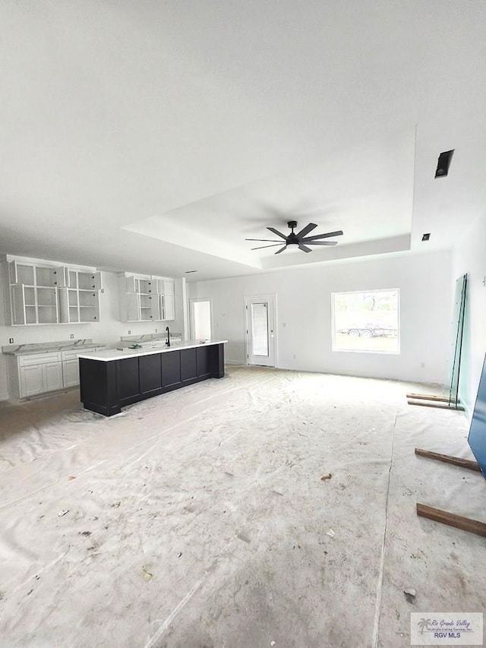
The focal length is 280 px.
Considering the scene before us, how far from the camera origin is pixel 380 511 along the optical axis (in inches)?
80.7

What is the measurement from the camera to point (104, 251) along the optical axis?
470 centimetres

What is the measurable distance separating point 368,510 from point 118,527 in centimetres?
182

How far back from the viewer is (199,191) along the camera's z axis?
8.55 feet

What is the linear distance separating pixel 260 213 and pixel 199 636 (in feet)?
13.1

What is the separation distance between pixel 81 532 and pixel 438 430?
3825mm

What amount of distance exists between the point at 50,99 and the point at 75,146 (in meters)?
0.42

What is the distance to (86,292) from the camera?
625 cm

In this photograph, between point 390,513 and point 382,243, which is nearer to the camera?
point 390,513

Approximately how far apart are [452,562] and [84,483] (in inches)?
109

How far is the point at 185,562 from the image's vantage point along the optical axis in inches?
65.4

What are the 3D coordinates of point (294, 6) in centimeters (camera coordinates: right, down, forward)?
(20, -122, 106)

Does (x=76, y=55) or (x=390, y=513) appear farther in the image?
(x=390, y=513)

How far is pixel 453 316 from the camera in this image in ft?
15.9

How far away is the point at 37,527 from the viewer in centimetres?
193

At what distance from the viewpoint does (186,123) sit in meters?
1.72

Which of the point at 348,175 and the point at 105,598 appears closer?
the point at 105,598

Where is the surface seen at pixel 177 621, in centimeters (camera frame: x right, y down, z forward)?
(-32, 144, 133)

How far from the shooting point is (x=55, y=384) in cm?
530

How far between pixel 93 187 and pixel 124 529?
276cm

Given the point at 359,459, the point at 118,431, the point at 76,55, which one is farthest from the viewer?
the point at 118,431

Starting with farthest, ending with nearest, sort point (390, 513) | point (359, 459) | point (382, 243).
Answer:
point (382, 243) → point (359, 459) → point (390, 513)

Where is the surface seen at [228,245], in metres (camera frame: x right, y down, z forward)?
(-0.30, -1.58, 5.56)
